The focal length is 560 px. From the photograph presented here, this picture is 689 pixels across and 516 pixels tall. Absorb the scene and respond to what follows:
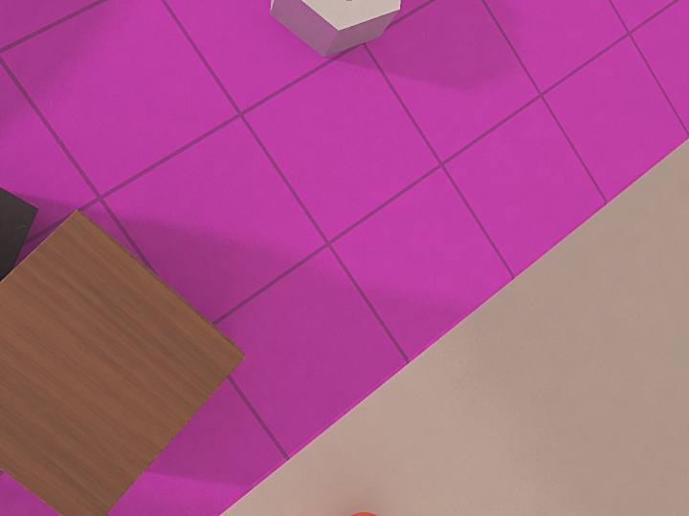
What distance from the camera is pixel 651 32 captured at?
0.754ft

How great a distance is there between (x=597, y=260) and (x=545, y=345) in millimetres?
192

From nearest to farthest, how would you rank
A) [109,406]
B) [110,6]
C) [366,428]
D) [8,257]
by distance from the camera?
[109,406] < [8,257] < [110,6] < [366,428]

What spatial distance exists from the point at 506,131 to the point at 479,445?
0.85m

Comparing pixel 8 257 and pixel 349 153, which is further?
pixel 349 153

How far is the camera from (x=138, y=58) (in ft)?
0.58

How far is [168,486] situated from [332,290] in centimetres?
7.8

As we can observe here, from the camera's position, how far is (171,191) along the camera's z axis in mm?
176

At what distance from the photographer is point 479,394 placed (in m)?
0.97

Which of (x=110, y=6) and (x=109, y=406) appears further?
(x=110, y=6)

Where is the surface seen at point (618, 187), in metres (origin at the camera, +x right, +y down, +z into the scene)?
(0.108, -0.028, 0.221)

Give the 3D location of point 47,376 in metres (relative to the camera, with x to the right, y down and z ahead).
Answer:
(-0.063, 0.025, 0.119)

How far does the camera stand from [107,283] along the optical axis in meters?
0.12

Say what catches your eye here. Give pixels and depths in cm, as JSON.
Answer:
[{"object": "block", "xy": [97, 368], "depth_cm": 12.2}]

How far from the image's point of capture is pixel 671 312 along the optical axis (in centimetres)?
108.4

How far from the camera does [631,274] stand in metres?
1.06

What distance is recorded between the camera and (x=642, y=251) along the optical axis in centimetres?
107.5

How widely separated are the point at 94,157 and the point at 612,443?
1.09 meters
